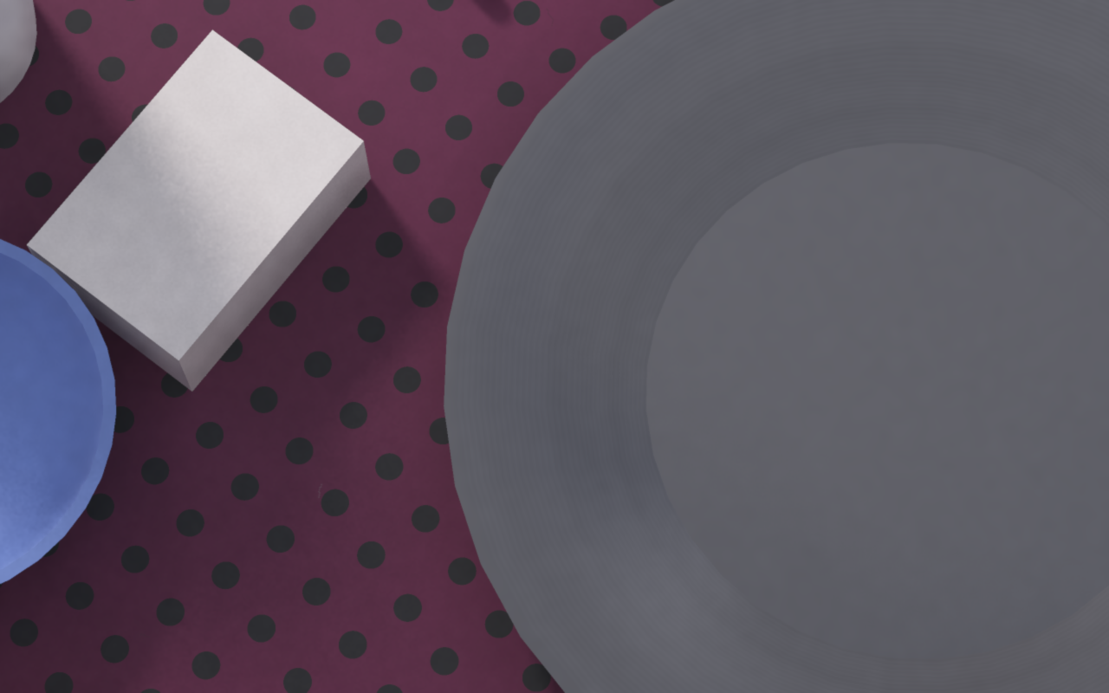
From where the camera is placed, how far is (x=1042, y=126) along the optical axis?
0.769 meters

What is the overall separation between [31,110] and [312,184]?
8.2cm

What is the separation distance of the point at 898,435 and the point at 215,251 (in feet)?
0.546

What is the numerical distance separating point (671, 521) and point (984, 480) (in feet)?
0.244

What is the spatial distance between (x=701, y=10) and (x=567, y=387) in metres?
0.099

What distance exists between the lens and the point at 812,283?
2.501ft

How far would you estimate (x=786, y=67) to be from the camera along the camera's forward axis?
30.33 inches

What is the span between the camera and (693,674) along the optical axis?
72.7 centimetres

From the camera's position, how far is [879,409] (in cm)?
75.3

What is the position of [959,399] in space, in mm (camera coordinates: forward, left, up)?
(754, -96, -13)

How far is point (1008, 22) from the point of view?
77.1 centimetres

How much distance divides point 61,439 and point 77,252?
45 millimetres

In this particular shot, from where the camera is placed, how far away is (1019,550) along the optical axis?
74.3 cm

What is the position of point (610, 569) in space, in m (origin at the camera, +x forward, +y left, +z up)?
(0.735, -0.013, -0.052)

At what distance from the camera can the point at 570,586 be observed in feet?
2.399

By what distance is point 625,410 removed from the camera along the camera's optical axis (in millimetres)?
752

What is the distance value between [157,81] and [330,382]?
8.9 cm

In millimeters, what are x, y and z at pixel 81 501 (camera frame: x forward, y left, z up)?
(727, 108, -35)
